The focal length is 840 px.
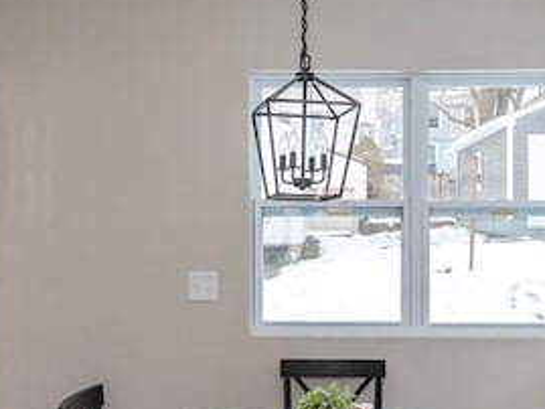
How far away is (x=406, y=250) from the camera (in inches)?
144

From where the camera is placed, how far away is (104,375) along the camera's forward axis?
357 cm

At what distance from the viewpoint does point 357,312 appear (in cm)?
366

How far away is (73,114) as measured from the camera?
3644 millimetres

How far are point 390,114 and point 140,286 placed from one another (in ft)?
4.32

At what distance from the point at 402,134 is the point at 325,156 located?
138 cm

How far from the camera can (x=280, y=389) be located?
3.52 meters

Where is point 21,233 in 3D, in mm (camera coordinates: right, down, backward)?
(-1073, 130, -3633)

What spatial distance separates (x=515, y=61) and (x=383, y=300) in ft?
3.83

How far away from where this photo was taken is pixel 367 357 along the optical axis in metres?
3.53

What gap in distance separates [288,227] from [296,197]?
125 centimetres

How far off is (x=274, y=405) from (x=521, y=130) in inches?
63.4

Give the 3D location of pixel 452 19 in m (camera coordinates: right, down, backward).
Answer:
(0.77, -0.79, -3.60)

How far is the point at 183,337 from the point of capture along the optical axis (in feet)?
11.7

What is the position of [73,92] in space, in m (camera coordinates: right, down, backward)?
(-0.84, -0.47, -3.65)

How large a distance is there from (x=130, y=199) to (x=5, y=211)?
54cm

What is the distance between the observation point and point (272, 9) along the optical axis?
143 inches

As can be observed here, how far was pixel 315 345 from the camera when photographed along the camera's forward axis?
11.6ft
